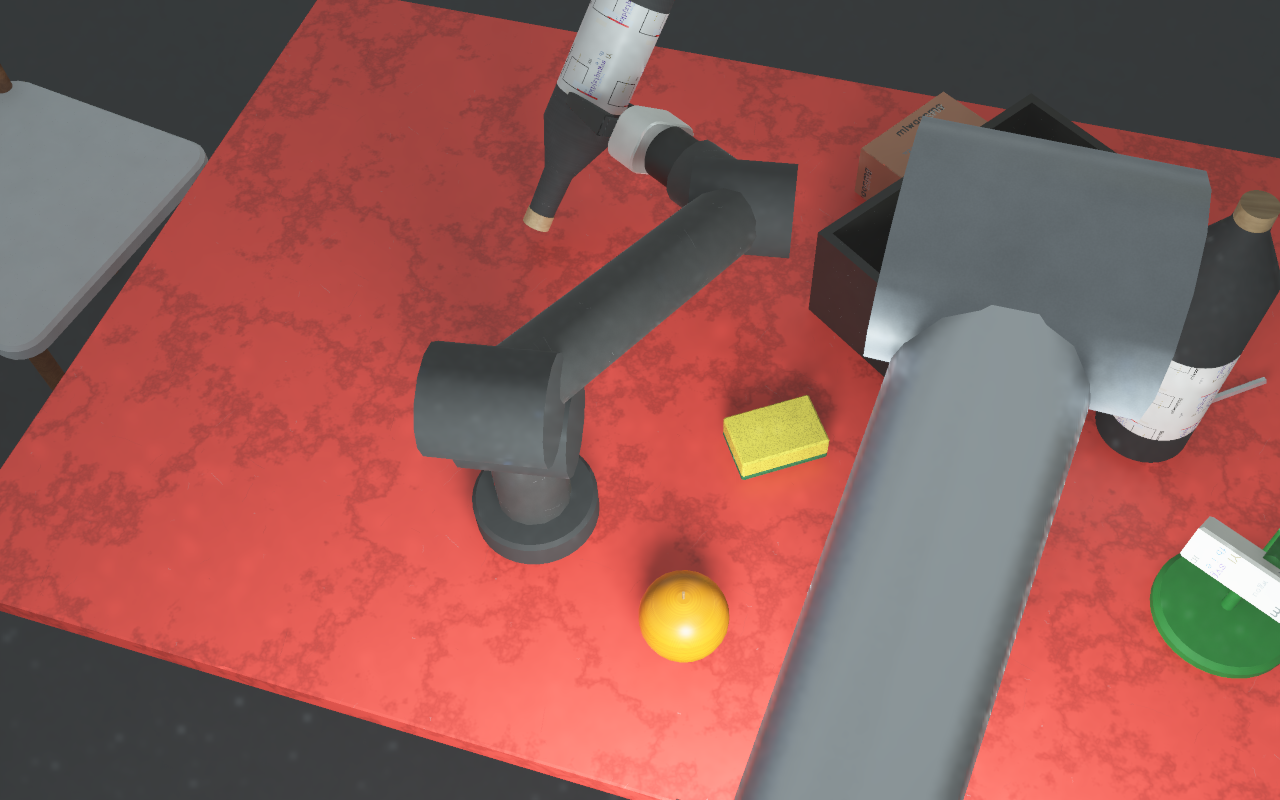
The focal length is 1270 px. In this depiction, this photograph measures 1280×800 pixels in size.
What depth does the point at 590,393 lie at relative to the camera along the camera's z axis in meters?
1.273

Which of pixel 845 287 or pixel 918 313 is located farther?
pixel 845 287

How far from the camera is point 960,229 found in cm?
50.2

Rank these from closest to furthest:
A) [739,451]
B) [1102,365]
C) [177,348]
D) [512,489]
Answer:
[1102,365]
[512,489]
[739,451]
[177,348]

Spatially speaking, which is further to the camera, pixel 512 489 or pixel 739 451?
pixel 739 451

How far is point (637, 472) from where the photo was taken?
1220mm

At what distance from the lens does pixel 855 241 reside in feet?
4.154

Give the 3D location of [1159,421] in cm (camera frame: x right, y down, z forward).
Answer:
(47.2, 2.0, 115.0)

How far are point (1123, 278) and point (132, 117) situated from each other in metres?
2.571

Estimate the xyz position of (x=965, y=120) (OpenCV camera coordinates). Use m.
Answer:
(0.353, -0.303, 1.375)

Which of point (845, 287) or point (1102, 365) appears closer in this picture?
point (1102, 365)

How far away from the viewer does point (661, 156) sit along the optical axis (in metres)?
1.220

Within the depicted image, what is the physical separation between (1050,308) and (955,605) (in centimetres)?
12.3

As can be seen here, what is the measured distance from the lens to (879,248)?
131.2cm

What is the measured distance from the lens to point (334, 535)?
1193mm

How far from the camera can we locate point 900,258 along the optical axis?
0.508 metres

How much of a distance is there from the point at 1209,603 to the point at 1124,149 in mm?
570

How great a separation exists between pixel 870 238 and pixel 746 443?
25.8 centimetres

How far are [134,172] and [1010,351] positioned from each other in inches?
68.19

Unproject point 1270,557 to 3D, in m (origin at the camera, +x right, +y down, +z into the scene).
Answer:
(0.390, 0.097, 0.784)

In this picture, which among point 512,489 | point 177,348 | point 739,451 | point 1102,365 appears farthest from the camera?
point 177,348

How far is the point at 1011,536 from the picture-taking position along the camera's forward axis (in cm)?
48.7

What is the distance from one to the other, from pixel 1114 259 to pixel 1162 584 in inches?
28.29
